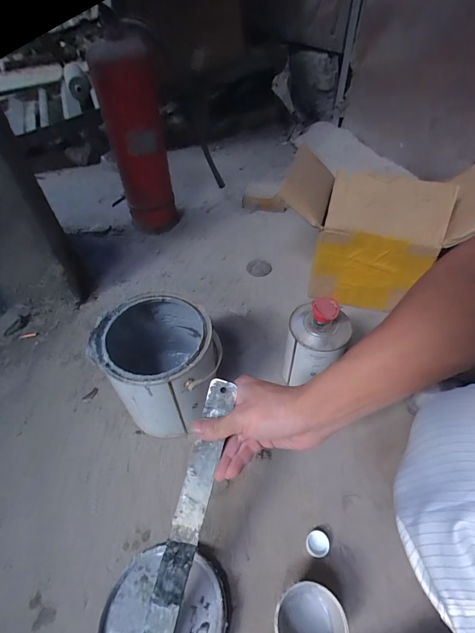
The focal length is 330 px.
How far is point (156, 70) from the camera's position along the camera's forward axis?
1.192 metres

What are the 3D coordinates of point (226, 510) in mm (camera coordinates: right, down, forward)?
(-16, 287, 496)

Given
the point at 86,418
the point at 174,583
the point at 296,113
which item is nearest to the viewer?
the point at 174,583

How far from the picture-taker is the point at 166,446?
56.8 centimetres

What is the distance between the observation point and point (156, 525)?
1.621ft

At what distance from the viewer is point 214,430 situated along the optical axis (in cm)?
34.6

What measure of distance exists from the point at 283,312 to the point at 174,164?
0.674m

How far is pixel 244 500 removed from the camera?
501mm

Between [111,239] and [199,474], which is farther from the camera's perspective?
[111,239]

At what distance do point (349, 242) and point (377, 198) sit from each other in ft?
0.297

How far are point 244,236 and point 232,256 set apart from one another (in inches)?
2.71

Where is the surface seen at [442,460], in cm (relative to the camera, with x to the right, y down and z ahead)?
(12.9, 9.0, 21.0)

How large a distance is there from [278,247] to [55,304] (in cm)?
54.8

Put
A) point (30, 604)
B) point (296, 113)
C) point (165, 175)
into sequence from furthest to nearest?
point (296, 113), point (165, 175), point (30, 604)

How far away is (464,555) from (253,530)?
1.198ft

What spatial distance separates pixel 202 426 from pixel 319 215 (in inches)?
18.95

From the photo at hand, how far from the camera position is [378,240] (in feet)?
2.056

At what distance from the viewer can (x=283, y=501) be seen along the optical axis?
1.651 ft

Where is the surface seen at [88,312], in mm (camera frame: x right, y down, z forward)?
(-345, -9, 772)

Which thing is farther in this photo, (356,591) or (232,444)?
(356,591)

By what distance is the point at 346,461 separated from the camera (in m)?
0.540

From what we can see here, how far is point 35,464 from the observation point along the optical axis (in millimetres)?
552

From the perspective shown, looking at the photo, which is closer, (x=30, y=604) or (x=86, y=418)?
(x=30, y=604)
